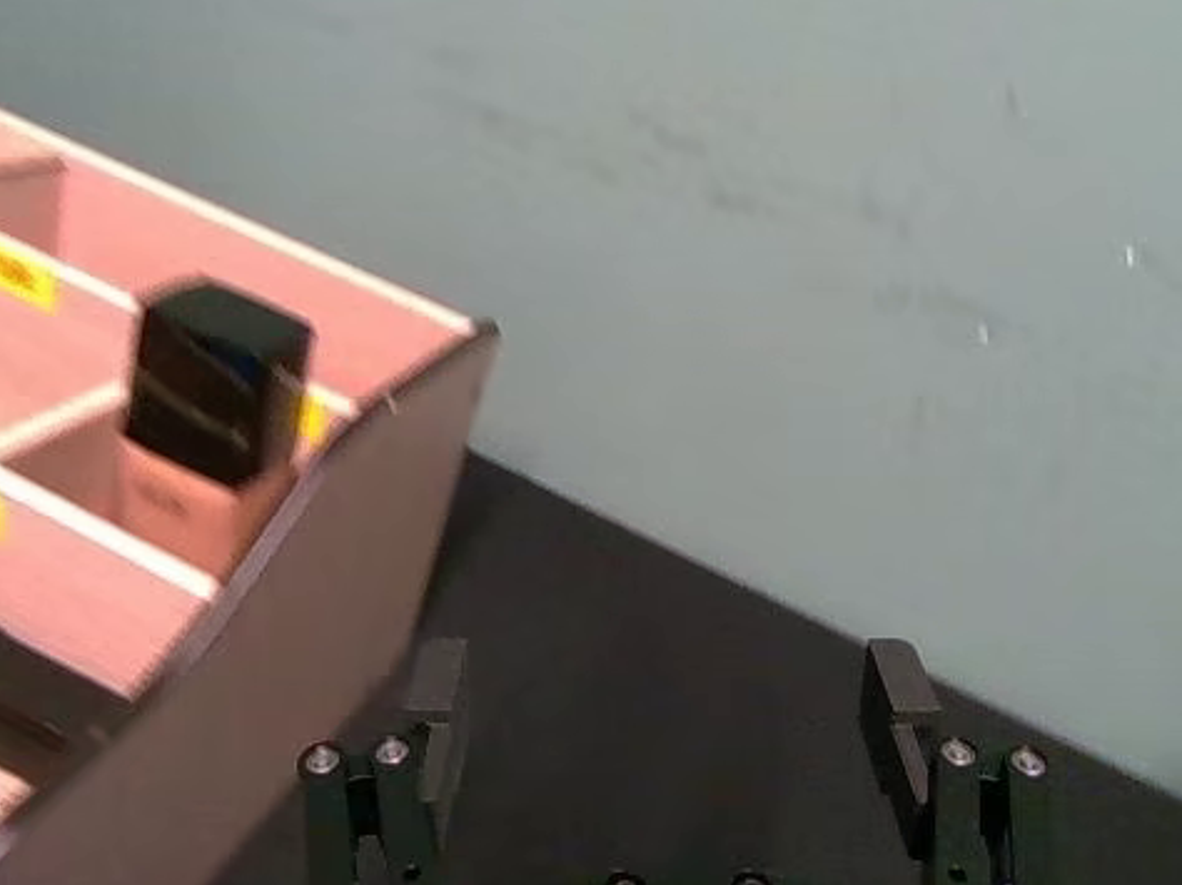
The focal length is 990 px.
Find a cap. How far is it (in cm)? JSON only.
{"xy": [220, 357], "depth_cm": 23.6}
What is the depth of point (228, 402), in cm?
24.0
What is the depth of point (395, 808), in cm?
12.9
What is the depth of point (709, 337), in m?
0.450
